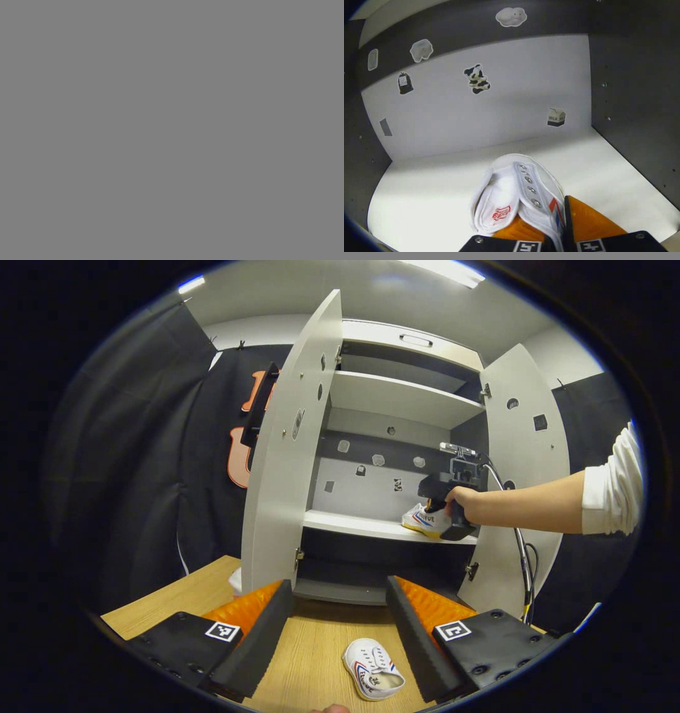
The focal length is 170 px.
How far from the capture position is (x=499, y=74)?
0.274 m

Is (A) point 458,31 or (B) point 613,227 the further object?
(A) point 458,31

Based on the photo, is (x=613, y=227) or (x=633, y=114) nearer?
(x=613, y=227)

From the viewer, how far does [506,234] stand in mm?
83

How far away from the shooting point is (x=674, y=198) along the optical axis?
9.9cm

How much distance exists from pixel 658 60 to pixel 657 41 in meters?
0.022

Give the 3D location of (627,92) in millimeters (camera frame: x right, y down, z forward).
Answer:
(146, -50, 168)

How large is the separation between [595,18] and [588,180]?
0.288 metres

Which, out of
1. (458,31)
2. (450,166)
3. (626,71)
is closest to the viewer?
(626,71)

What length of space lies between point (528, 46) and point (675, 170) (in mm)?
294

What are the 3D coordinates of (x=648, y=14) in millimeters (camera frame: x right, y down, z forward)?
(122, -128, 81)

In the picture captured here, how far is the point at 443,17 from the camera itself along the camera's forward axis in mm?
214

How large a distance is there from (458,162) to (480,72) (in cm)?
20.4

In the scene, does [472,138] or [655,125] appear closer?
[655,125]

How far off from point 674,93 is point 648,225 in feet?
0.557

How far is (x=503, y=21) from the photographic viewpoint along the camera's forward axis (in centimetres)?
22.6

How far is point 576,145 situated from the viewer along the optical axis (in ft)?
0.963

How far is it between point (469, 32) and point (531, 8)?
114 mm

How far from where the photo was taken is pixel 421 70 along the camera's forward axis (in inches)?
10.28

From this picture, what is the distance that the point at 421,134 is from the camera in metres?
0.326

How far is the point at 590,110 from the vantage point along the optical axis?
30.7 cm

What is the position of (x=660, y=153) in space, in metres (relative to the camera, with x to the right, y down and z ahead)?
(0.161, 0.038, 0.125)

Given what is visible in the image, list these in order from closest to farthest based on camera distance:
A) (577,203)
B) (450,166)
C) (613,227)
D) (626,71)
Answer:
(613,227)
(577,203)
(626,71)
(450,166)
